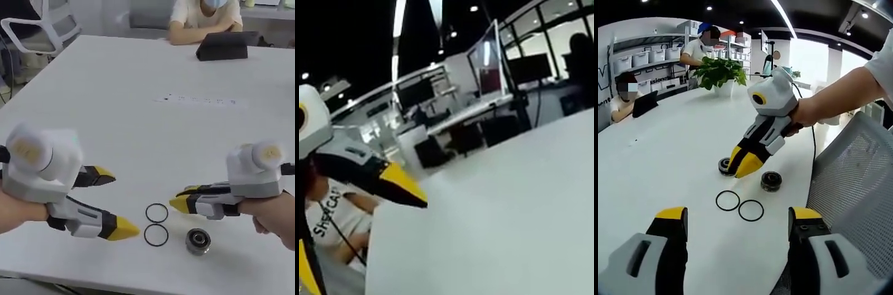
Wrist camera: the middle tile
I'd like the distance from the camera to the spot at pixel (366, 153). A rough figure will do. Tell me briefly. Estimated at 0.2 metres.
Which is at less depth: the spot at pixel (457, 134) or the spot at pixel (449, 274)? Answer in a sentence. I'd say the spot at pixel (449, 274).
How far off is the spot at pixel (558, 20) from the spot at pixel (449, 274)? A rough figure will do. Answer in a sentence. It comes to 4.0 metres.
